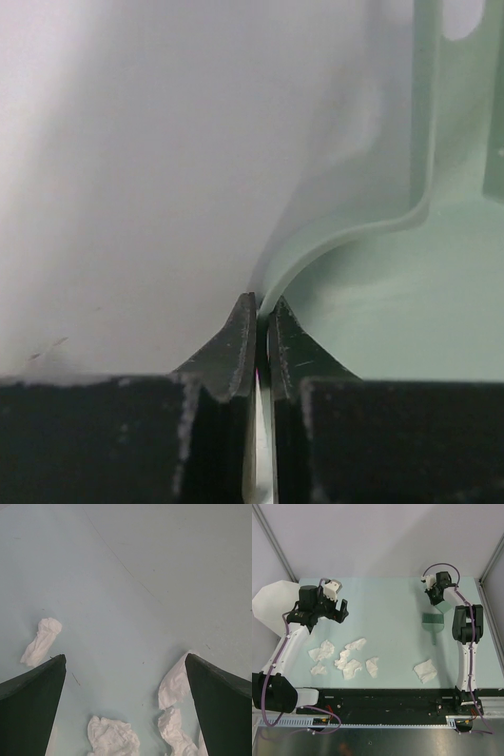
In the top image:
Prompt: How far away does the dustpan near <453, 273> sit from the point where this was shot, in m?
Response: About 0.157 metres from the camera.

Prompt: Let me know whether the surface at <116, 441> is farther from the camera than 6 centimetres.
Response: No

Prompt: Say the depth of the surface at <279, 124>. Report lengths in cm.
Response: The depth is 13.5 centimetres.

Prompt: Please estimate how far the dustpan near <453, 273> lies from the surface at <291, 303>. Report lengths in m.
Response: That's roughly 0.065 metres.

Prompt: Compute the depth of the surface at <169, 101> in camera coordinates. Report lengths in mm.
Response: About 129 millimetres.

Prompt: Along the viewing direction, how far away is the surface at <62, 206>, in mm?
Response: Depth: 133 millimetres.

